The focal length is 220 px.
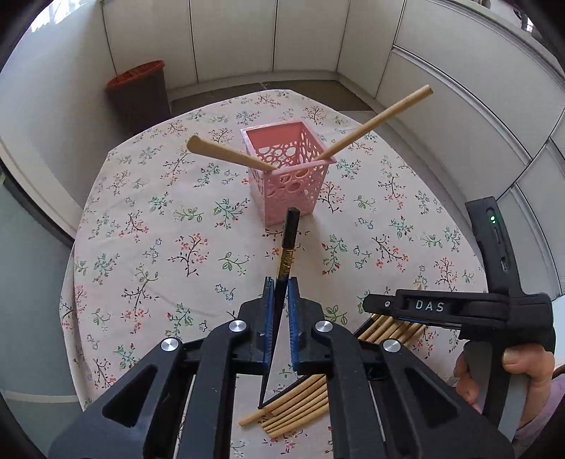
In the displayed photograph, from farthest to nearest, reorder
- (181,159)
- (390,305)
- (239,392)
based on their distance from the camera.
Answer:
(181,159) → (239,392) → (390,305)

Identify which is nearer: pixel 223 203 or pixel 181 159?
pixel 223 203

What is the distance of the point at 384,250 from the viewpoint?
0.878ft

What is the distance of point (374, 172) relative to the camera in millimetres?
339

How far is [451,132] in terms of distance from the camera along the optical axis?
0.563 m

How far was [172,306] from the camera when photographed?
0.215 meters

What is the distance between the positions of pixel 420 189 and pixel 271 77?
3.555ft

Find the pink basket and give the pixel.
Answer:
(288, 173)

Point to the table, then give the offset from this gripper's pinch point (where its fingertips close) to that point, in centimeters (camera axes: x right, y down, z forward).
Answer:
(141, 247), offset (-18.7, -1.3, 11.5)

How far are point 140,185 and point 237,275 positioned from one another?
22.9 centimetres

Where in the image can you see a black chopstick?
(287, 244)

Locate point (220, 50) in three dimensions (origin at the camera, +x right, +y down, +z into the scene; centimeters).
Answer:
(-29.9, -87.6, 75.0)

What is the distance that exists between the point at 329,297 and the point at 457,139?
0.781 meters

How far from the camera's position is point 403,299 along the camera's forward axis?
13.3 cm

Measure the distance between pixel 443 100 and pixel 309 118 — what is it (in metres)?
0.609

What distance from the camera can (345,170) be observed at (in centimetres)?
33.5

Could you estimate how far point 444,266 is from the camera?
0.260 m

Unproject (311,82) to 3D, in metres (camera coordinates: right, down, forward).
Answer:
(0.170, -0.888, 1.069)

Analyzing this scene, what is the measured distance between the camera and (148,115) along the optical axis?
67.9cm

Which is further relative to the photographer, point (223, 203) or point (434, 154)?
point (434, 154)
